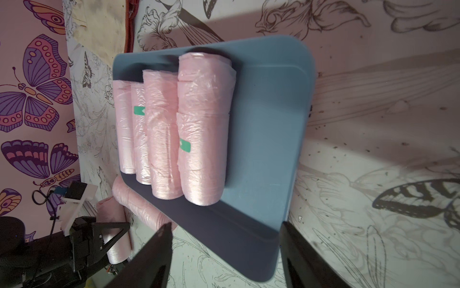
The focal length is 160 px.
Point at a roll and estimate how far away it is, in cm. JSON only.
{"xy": [160, 81], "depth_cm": 16.3}
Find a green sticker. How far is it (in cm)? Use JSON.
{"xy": [184, 143], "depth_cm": 16.0}
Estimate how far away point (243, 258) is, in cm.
16.2
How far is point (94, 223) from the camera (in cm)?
29.7
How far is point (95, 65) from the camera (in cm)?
36.9
